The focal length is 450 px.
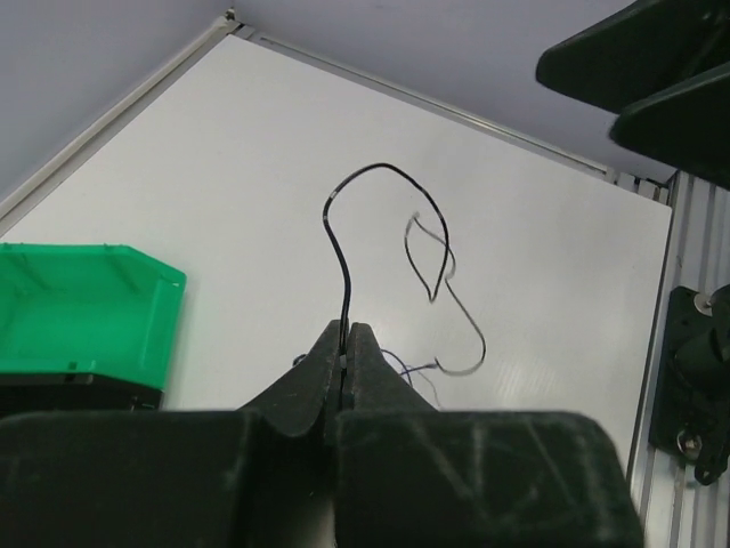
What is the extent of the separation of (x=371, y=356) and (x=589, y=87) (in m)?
0.167

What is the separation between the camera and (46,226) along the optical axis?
502 millimetres

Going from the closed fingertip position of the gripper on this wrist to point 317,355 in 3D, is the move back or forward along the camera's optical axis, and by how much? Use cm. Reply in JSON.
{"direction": "back", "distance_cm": 4.1}

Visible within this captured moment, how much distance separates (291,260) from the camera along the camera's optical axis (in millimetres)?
507

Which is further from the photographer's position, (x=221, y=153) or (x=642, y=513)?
(x=221, y=153)

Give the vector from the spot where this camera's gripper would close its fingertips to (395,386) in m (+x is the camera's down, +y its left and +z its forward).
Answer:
(0.005, -0.011, -0.060)

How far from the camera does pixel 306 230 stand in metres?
0.529

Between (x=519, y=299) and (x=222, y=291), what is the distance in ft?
1.082

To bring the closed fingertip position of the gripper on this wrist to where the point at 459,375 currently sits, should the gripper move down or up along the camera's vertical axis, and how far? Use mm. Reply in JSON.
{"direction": "down", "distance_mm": 81}

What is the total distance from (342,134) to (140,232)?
0.288 meters

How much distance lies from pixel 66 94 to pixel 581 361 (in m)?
0.680

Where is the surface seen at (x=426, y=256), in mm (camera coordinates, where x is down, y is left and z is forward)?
(-28, -68, 525)

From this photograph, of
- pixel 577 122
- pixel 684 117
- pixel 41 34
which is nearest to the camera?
pixel 684 117

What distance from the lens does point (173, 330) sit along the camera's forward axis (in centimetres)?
43.0

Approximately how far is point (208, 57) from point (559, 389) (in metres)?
0.662

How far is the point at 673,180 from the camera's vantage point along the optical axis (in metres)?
0.629

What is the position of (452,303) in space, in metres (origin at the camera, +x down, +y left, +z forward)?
(0.025, -0.093, 0.497)

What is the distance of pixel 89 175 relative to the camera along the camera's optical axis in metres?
0.542

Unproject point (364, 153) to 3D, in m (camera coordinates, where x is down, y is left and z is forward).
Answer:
(-0.170, 0.005, 0.597)

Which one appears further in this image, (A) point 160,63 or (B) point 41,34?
(A) point 160,63

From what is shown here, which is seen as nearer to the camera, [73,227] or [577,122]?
[73,227]

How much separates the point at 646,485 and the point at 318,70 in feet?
2.184

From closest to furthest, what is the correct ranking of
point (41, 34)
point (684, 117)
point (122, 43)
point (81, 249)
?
point (684, 117) → point (81, 249) → point (41, 34) → point (122, 43)

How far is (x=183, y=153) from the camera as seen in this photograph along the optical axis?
571 mm

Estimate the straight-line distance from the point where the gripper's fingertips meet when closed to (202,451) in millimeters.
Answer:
118

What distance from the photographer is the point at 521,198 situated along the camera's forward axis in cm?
58.2

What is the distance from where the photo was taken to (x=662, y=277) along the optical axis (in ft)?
1.770
